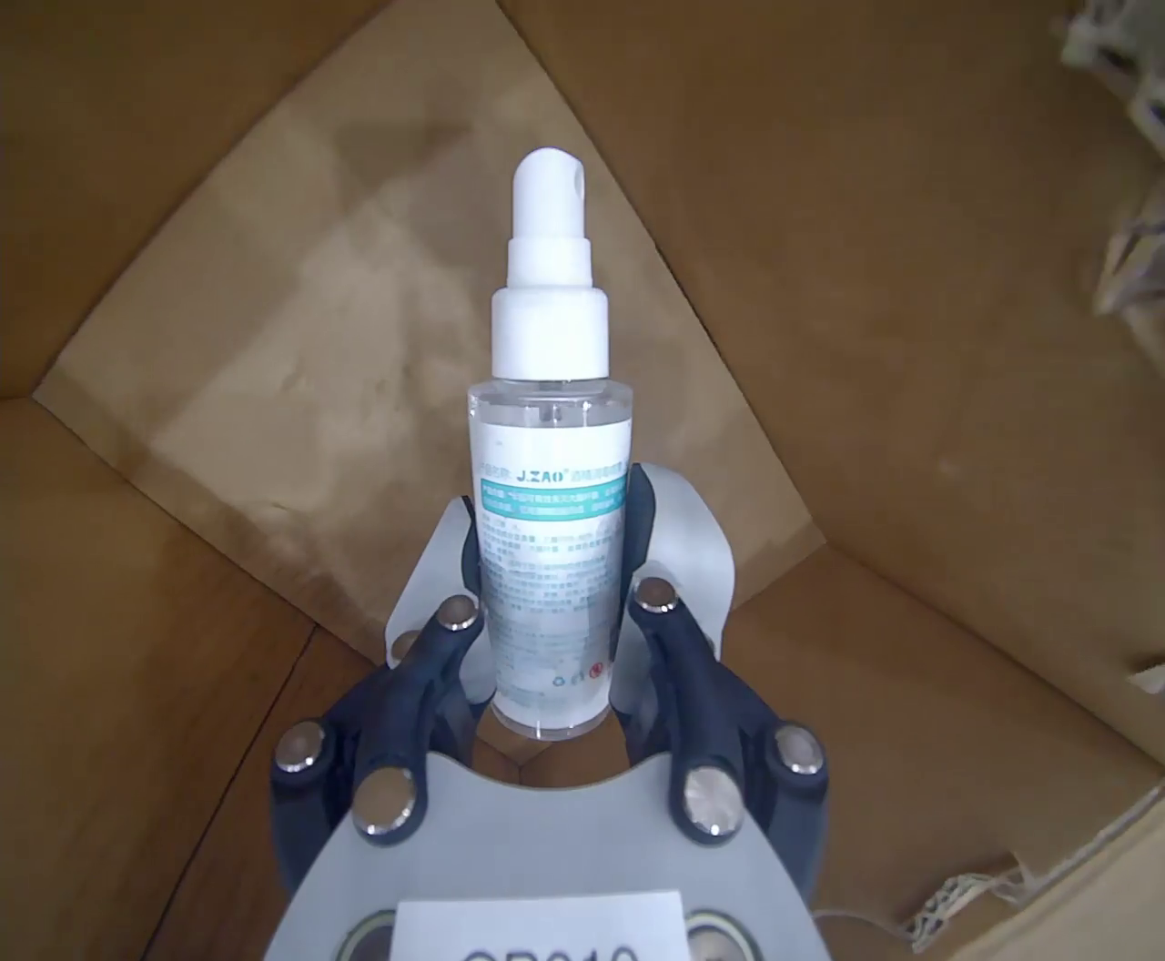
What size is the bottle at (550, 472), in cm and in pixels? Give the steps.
Physical size ≈ 14.0 cm
Endpoints: (550, 148), (550, 740)
Size in the image = 740 - 148 = 592 px
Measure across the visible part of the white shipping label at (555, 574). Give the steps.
Physical size ≈ 3.3 cm
Endpoints: (482, 576), (618, 573)
Size in the image = sqrt((618 - 482)^2 + (576 - 573)^2) = 136 px
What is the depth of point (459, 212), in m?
0.155
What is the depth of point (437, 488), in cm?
19.1
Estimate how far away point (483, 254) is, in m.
0.162
